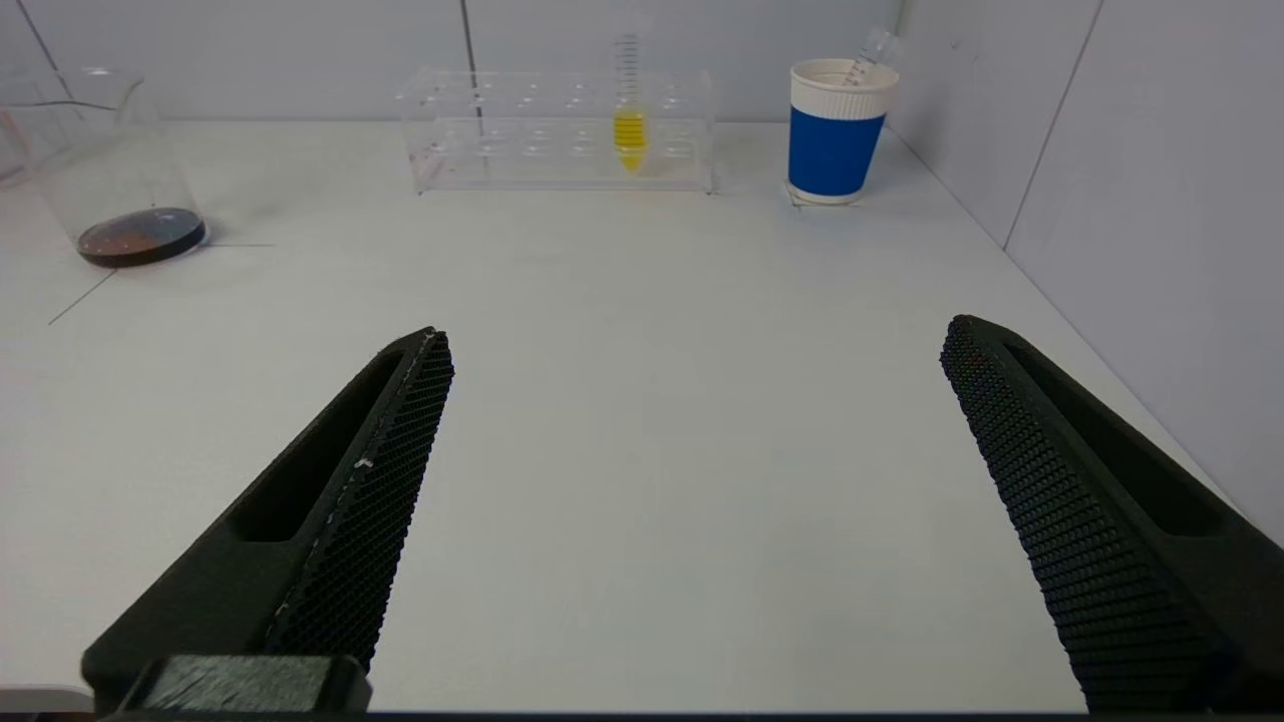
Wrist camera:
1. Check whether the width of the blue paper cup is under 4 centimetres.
no
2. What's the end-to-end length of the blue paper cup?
about 10.9 centimetres
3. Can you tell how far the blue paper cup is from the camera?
about 45.4 centimetres
